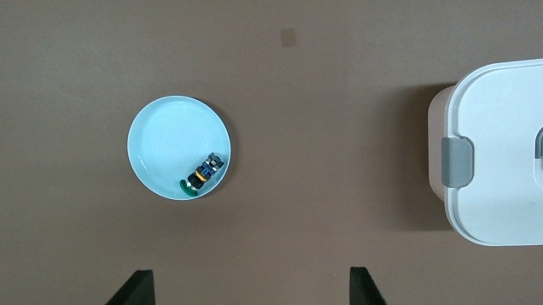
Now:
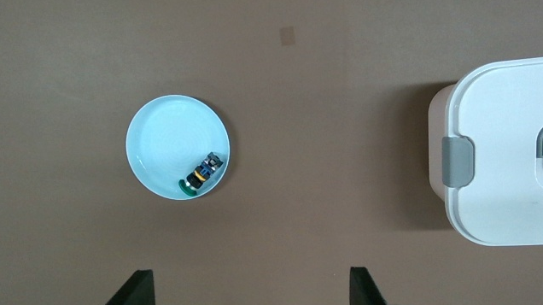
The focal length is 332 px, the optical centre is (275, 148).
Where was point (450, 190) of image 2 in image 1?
[449, 190]
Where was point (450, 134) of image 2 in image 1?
[449, 135]
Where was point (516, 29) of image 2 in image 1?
[514, 31]
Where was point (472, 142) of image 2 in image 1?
[471, 142]
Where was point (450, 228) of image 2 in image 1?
[450, 228]
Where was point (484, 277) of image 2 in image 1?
[484, 277]
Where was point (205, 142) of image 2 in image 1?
[206, 142]
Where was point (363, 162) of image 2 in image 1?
[363, 163]
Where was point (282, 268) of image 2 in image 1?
[282, 269]
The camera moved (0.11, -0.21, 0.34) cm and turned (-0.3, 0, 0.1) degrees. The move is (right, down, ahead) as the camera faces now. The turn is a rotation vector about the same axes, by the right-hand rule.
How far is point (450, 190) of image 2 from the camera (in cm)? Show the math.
In image 1: (449, 190)
Lens distortion: small
With the camera's turn undone = (449, 190) rotated by (0.3, 0, -0.1) degrees = (449, 188)
Shift in y = 188 - 190 = -2 px, too small to triangulate
Estimated depth ≈ 42.1 cm
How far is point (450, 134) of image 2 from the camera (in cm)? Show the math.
In image 1: (449, 135)
Lens distortion: small
With the camera's turn undone = (449, 135) rotated by (0.3, 0, -0.1) degrees = (449, 133)
Shift in x = 449 - 450 = -1 px, too small to triangulate
Estimated depth ≈ 41.3 cm
